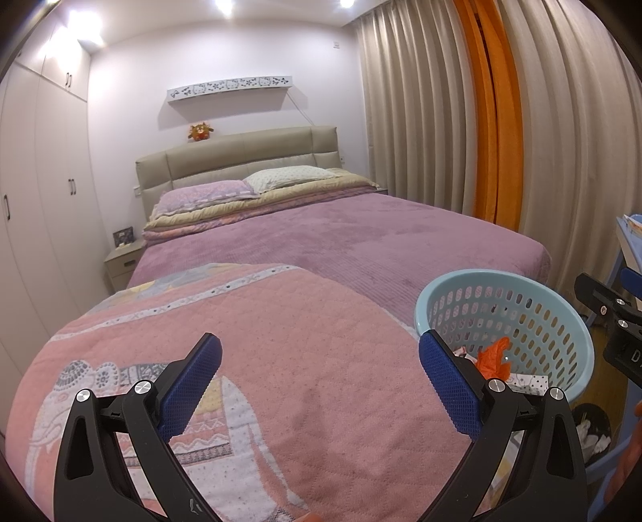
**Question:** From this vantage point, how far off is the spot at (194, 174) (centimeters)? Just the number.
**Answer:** 174.6

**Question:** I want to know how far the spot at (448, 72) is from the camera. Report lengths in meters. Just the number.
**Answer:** 1.273

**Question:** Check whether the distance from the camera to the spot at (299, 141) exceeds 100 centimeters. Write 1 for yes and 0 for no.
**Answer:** 1

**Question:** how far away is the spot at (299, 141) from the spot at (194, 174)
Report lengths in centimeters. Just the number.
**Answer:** 99.9

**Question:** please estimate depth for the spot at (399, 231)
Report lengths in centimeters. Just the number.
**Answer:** 103.8

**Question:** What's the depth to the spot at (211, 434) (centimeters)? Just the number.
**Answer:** 14.3

